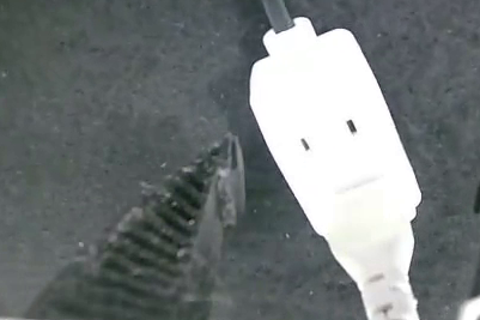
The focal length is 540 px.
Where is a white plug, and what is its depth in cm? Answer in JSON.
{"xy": [316, 101], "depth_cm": 13.0}
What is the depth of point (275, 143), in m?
0.134
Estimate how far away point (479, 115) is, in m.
0.151
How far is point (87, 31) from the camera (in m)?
0.134
